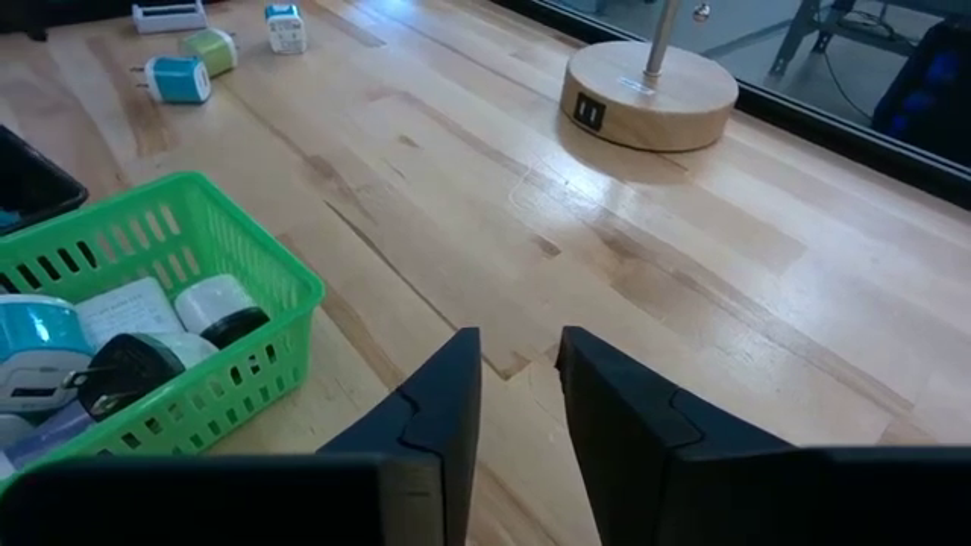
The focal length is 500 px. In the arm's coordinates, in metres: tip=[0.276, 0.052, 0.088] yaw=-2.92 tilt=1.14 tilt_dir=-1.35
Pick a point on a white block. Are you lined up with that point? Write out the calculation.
White block: pixel (131, 310)
Where the gripper would land if lowered straight down: (508, 520)
Error right in the picture ≈ -0.160 m
Error up in the picture ≈ 0.071 m
Picture right, in the arm's axes = (cos(yaw), sin(yaw)) = (cos(-2.92), sin(-2.92)) = (-0.976, -0.220)
Picture up, in the arm's axes = (-sin(yaw), cos(yaw)) = (0.220, -0.976)
Move = error right × picture right + error up × picture up = -0.160 × (-0.976, -0.220) + 0.071 × (0.220, -0.976) = (0.172, -0.034) m
Goal = tip + move = (0.276, 0.052) + (0.172, -0.034) = (0.448, 0.018) m
Length of the move = √(0.172² + (-0.034)²) = 0.175 m
Lined up (within 0.02 m)? 0.175 ≥ 0.02, so no
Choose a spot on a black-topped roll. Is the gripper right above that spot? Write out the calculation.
Black-topped roll: pixel (225, 316)
Where the gripper would land if lowered straight down: (508, 520)
Error right in the picture ≈ -0.117 m
Error up in the picture ≈ 0.065 m
Picture right, in the arm's axes = (cos(yaw), sin(yaw)) = (cos(-2.92), sin(-2.92)) = (-0.976, -0.220)
Picture up, in the arm's axes = (-sin(yaw), cos(yaw)) = (0.220, -0.976)
Move = error right × picture right + error up × picture up = -0.117 × (-0.976, -0.220) + 0.065 × (0.220, -0.976) = (0.128, -0.038) m
Goal = tip + move = (0.276, 0.052) + (0.128, -0.038) = (0.404, 0.014) m
Length of the move = √(0.128² + (-0.038)²) = 0.134 m
Lined up (within 0.02 m)? 0.134 ≥ 0.02, so no
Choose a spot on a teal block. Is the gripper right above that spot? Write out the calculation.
Teal block: pixel (32, 329)
Where the gripper would land if lowered straight down: (508, 520)
Error right in the picture ≈ -0.169 m
Error up in the picture ≈ 0.042 m
Picture right, in the arm's axes = (cos(yaw), sin(yaw)) = (cos(-2.92), sin(-2.92)) = (-0.976, -0.220)
Picture up, in the arm's axes = (-sin(yaw), cos(yaw)) = (0.220, -0.976)
Move = error right × picture right + error up × picture up = -0.169 × (-0.976, -0.220) + 0.042 × (0.220, -0.976) = (0.174, -0.004) m
Goal = tip + move = (0.276, 0.052) + (0.174, -0.004) = (0.450, 0.048) m
Length of the move = √(0.174² + (-0.004)²) = 0.174 m
Lined up (within 0.02 m)? 0.174 ≥ 0.02, so no
